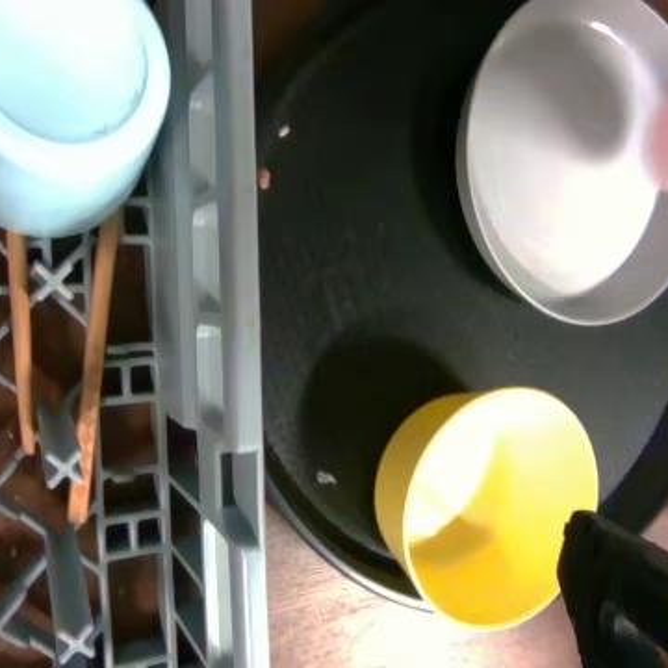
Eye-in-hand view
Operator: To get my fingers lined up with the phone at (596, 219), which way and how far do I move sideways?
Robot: can't see any phone
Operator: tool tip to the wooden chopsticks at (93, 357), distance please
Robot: 16.4 centimetres
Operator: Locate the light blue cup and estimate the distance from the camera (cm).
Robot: (51, 102), 15.1 centimetres
